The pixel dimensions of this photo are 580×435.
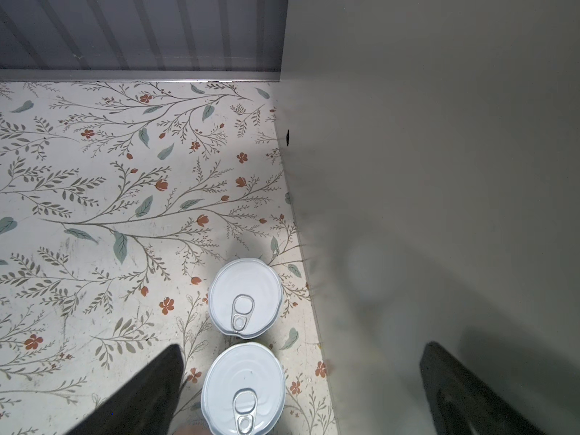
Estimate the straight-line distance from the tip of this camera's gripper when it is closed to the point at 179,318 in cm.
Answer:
24.6

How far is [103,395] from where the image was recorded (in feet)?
0.853

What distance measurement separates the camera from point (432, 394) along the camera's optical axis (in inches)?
3.33

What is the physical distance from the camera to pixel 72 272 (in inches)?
11.65

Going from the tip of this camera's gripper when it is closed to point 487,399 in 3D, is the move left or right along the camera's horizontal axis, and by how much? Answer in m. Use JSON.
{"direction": "right", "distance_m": 0.050}

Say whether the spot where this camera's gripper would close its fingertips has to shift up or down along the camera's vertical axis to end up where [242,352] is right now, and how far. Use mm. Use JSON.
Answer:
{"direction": "down", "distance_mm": 70}

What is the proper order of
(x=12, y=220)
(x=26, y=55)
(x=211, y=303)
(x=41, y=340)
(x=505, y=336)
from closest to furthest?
1. (x=505, y=336)
2. (x=211, y=303)
3. (x=41, y=340)
4. (x=12, y=220)
5. (x=26, y=55)

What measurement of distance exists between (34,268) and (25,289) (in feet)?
0.069

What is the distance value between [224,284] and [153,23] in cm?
38.3

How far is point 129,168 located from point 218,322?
0.245 m

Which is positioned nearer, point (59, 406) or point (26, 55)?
point (59, 406)

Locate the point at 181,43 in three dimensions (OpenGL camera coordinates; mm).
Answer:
(-176, 266, -409)

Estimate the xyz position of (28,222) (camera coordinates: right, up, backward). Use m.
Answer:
(-0.311, -0.006, -0.308)

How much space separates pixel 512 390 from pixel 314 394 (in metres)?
0.264

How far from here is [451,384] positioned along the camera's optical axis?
7.3 cm

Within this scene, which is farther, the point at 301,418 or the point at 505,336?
the point at 301,418

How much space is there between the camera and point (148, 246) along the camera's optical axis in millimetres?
317

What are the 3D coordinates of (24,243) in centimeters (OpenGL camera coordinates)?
(-30.8, -2.8, -30.0)

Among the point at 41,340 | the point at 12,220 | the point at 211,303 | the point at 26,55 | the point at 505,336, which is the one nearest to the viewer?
the point at 505,336

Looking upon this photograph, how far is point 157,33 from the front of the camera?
1.284 ft

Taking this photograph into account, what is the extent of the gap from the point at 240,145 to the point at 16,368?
1.120 ft

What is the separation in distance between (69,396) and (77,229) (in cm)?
16.9

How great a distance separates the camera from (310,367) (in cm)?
29.2

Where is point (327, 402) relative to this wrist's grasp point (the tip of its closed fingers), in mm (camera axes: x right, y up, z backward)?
(40, -150, -187)

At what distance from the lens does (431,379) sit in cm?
8.5

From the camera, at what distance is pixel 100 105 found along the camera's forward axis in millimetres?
376

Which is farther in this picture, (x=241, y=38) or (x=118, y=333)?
(x=241, y=38)
